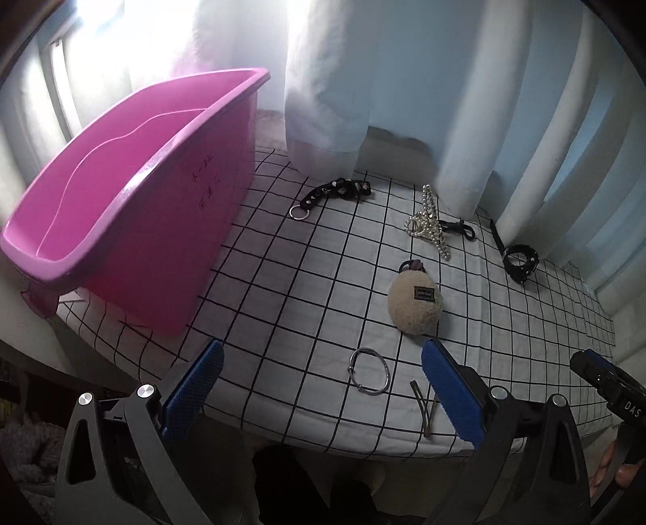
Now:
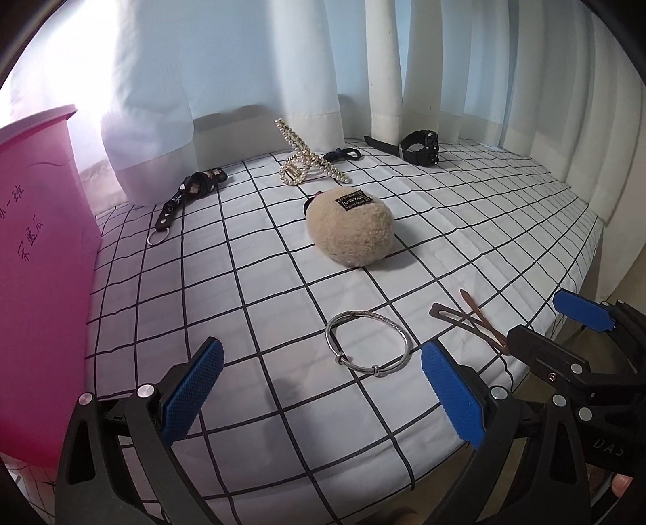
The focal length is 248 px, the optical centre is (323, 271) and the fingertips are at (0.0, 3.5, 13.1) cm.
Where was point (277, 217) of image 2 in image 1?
[383, 257]
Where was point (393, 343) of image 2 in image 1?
[379, 381]
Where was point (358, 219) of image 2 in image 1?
[416, 308]
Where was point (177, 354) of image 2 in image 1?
[273, 309]
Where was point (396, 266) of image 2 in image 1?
[419, 343]
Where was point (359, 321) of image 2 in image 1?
[374, 358]
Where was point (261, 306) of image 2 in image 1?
[334, 313]
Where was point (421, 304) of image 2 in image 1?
[411, 374]
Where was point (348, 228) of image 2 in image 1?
[406, 309]
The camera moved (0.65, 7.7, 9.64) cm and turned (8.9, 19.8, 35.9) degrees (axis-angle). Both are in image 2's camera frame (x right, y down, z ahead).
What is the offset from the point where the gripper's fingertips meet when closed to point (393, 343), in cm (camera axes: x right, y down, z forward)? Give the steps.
In image 1: (379, 381)
Lens distortion: too large to triangulate
Estimated depth ≈ 14.8 cm
Right of the camera ≈ 4.4 cm
Down from the camera ≈ 4.6 cm
From the fingertips = (right, down, depth) - fingertips = (4.4, 4.6, 14.8) - (0.0, 3.5, 13.1) = (4.4, 1.1, 1.7) cm
Would closing now pinch that exact spot? maybe
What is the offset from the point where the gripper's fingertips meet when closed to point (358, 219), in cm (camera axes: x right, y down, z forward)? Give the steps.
In image 1: (416, 308)
Lens distortion: small
Without the rotation = (416, 308) rotated by (-8.9, -19.8, -35.9) degrees = (347, 308)
Shift in y = 308 - 219 = 89 px
Pixels from centre = 308 - 271 = 37 px
Depth = (focal length · move down - pixels from centre · move ahead) / shift = (248 · 7.7 - 37 · 9.64) / 89 = (1909.6 - 356.68) / 89 = 1552.92 / 89 = 17.4 cm
Right of the camera = (x - centre x) · depth / focal length = (358 - 323) · 17.4 / 248 = 2.5 cm
Down from the camera = (y - centre y) · depth / focal length = (219 - 271) · 17.4 / 248 = -3.6 cm
From the fingertips = (right, down, depth) - fingertips = (2.5, -3.6, 17.4) - (0.0, 3.5, 13.1) = (2.5, -7.1, 4.3) cm
Would closing now pinch that exact spot? no
